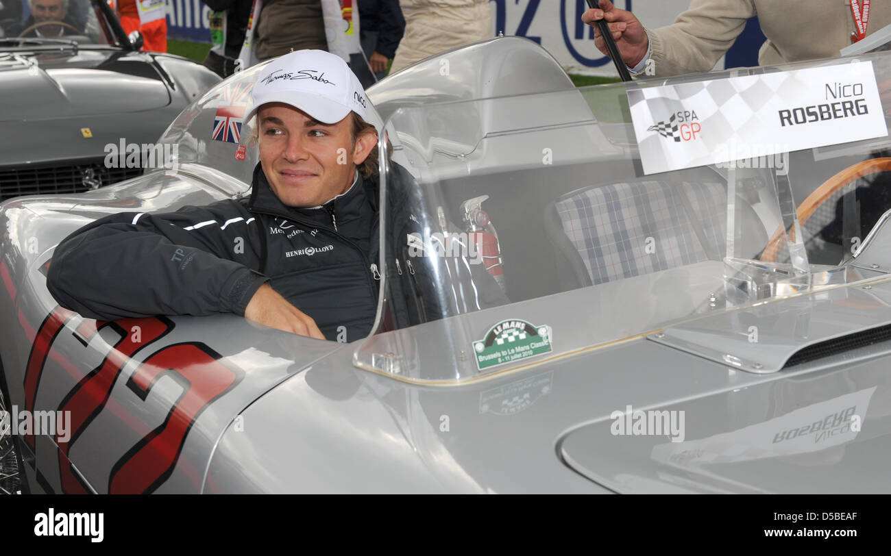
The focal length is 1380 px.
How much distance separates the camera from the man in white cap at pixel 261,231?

2.365 m.

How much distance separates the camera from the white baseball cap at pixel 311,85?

2.315 m.

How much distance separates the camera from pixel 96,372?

2.019 m.

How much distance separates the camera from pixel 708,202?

2.064 m.

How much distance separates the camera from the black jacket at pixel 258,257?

2.345 m.

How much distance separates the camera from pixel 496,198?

2.016 m.

